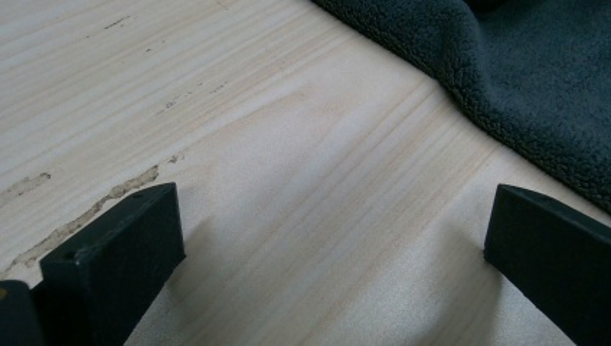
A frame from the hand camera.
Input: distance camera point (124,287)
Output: Approximately 0.062 m
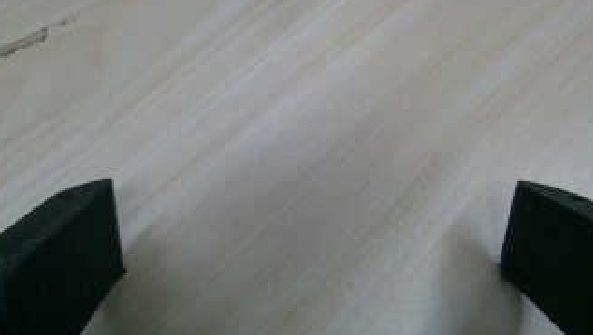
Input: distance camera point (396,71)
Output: Approximately 0.128 m
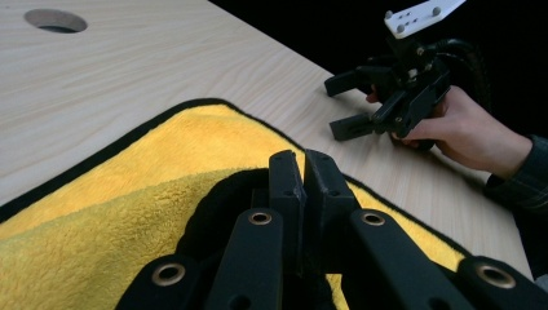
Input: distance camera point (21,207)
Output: Approximately 0.148 m
